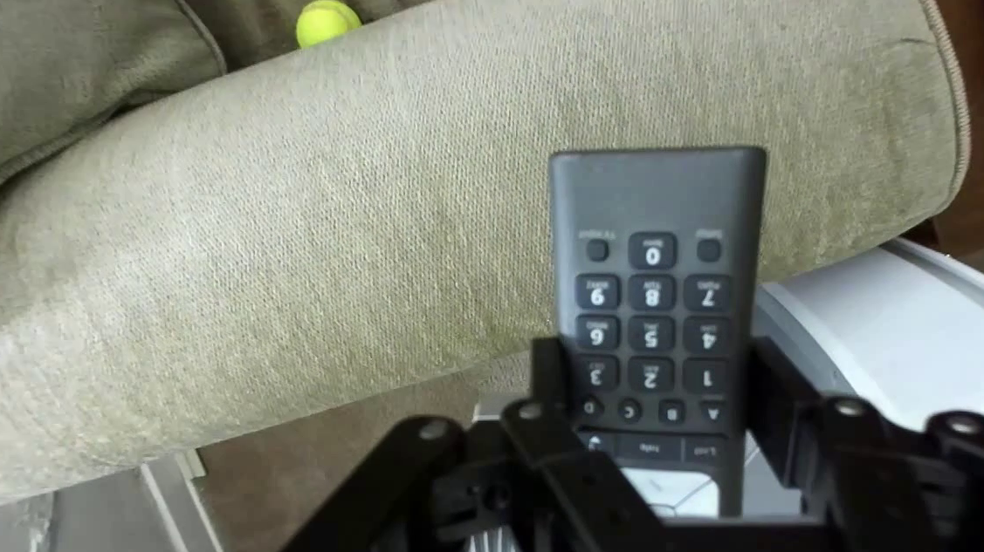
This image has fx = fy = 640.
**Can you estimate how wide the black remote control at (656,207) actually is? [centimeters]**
About 4.5 cm across.

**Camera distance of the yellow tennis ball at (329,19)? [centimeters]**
58.3 cm.

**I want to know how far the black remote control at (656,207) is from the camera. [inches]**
The camera is 5.8 in from the black remote control at (656,207).

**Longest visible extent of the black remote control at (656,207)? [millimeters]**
78 mm, roughly.

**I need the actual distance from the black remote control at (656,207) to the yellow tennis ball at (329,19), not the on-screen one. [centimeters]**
Straight line: 53.8 cm.

